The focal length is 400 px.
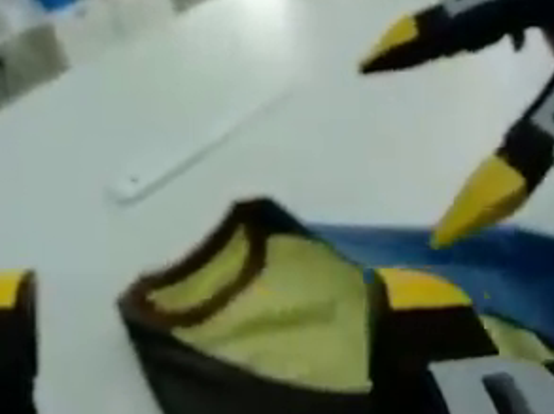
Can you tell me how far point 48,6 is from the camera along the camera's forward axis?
1.857m

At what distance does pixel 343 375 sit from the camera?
258 mm

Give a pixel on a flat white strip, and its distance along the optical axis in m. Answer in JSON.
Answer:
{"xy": [190, 152], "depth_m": 0.495}

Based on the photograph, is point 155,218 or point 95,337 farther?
point 155,218

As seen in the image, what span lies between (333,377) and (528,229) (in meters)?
0.191

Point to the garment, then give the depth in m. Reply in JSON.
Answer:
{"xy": [307, 392], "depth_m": 0.251}

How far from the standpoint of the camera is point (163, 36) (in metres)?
0.879

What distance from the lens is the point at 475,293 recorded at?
259mm

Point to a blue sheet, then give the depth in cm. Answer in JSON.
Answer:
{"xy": [524, 269], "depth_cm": 26.8}

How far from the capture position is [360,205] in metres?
0.378

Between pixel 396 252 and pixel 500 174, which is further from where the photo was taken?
pixel 396 252

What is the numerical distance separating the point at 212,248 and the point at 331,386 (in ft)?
0.531

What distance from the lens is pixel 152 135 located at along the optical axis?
0.544 m

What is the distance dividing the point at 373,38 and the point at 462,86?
222mm

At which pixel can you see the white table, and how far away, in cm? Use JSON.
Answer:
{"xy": [144, 99], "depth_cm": 63.7}

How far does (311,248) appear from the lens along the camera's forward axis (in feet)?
1.092

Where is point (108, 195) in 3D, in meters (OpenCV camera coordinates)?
(-0.200, -0.009, 0.456)

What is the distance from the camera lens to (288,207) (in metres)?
0.395

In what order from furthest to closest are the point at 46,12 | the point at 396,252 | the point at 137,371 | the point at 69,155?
1. the point at 46,12
2. the point at 69,155
3. the point at 396,252
4. the point at 137,371

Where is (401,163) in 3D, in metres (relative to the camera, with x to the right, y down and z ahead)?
(0.130, -0.039, 0.405)

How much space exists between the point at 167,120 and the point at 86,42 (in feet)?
6.042
